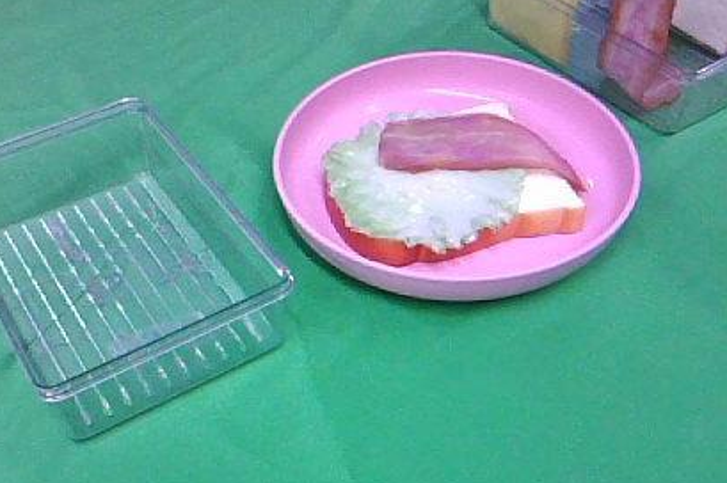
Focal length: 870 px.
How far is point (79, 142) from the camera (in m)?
0.530
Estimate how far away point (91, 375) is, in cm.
39.5
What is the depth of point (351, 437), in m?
0.427
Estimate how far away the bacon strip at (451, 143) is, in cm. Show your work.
Actual size: about 10.3 cm
Edges: (381, 136), (557, 154)
Size in the image = sqrt((557 - 381)^2 + (154 - 136)^2) = 177 px
Distance from the camera = focal length * actual size / size in the image = 870 * 10.3 / 177 = 50.6 cm
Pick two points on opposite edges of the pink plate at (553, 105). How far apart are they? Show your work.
Actual size: about 20.7 cm
Edges: (274, 175), (640, 175)
Size in the image = 640 - 274 = 366 px
